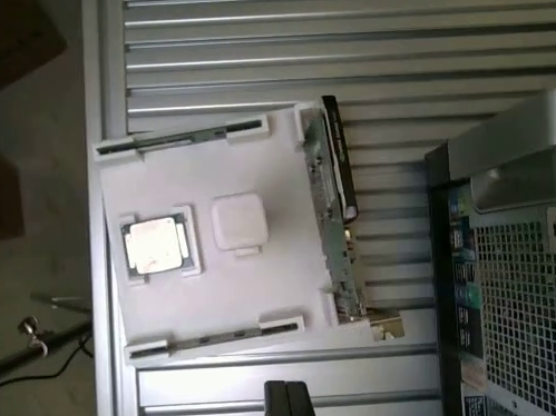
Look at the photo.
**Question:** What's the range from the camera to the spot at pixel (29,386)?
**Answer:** 1159 millimetres

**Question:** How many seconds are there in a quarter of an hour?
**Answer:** 900 seconds

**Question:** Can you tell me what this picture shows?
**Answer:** A white holder carrying a processor chip and other computer parts rests on a ribbed metal surface, with a perforated metal case at the right.

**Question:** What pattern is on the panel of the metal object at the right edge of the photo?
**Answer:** The panel is covered in a regular grid of small holes.

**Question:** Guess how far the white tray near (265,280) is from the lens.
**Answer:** 367 millimetres

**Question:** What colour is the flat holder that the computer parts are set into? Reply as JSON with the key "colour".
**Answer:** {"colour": "white"}

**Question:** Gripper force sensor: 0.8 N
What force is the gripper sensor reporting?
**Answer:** The gripper force sensor reads 0.8 N.

